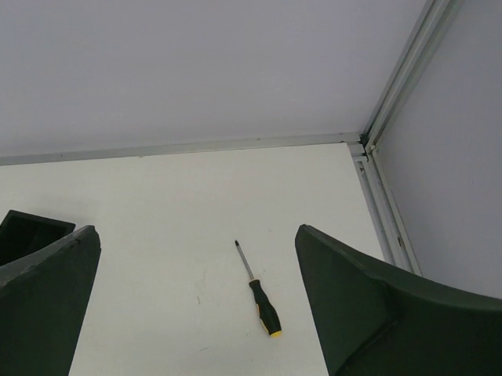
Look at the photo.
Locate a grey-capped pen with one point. No grey-capped pen in view, so I can't say.
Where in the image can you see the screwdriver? (257, 291)
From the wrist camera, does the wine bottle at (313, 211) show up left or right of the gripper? This image doesn't seem to have a wine bottle in it.
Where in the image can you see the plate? I can't spot any plate.
